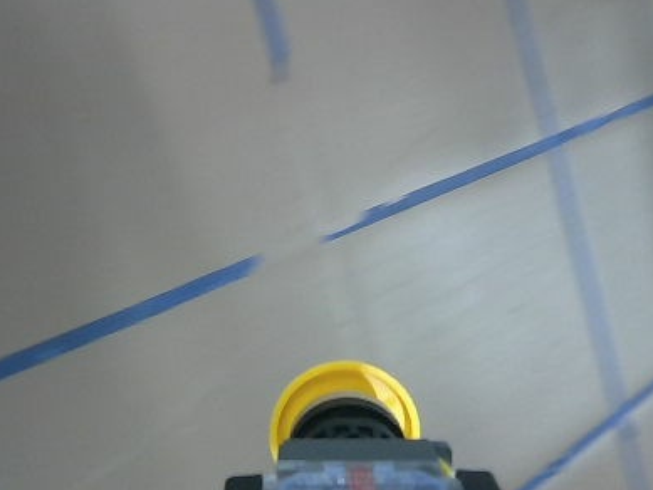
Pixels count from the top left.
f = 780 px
[request] Give me the depth of the surface at [380, 78].
[reply] 614mm
[request] When you look at this photo, can you tell me which of the two, the surface at [292, 247] or the surface at [343, 462], is positioned farther away from the camera that took it?
[reply] The surface at [292, 247]
[request] Depth reading at the surface at [165, 364]?
[reply] 468mm
[request] What's the camera's distance to the surface at [172, 302]?
[reply] 474mm
